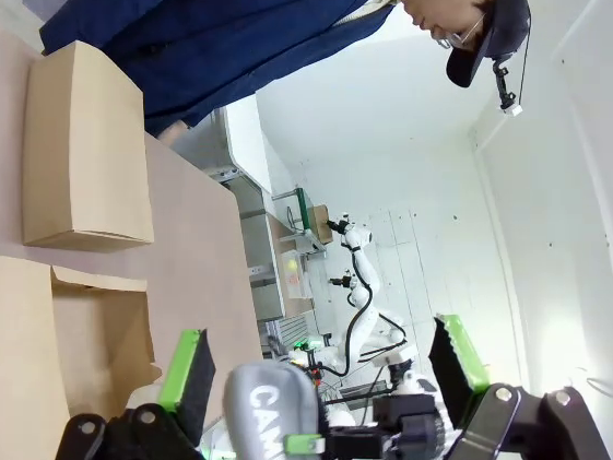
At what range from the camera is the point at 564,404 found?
0.08 m

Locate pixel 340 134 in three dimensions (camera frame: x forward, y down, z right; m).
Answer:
(3.514, -0.861, 0.308)

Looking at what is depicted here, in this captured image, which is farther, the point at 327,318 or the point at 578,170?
the point at 327,318

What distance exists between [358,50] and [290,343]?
6.374ft

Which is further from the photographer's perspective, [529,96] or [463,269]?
[463,269]

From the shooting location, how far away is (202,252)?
0.89 metres

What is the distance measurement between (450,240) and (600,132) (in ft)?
6.00

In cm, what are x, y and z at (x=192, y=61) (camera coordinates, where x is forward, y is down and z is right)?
(61.9, -28.8, -19.4)

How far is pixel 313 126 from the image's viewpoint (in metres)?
3.35

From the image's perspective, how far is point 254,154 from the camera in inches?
68.25

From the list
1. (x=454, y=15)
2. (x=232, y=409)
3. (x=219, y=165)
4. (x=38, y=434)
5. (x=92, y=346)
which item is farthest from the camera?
(x=219, y=165)

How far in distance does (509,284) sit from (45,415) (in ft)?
11.62

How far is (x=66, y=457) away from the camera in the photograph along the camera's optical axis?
0.232 feet

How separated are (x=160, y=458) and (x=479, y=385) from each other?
0.09m

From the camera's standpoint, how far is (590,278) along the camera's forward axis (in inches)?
76.67

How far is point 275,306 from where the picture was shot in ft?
6.45

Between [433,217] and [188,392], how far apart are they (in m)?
3.57

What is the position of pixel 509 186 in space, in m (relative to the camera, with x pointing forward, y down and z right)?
(3.016, -0.366, 1.706)

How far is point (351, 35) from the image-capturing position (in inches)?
26.26

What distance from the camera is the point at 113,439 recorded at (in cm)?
8.4

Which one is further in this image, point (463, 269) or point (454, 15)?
point (463, 269)

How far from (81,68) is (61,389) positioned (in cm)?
35.7

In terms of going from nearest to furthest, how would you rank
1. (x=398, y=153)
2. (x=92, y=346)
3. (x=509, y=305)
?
(x=92, y=346), (x=509, y=305), (x=398, y=153)
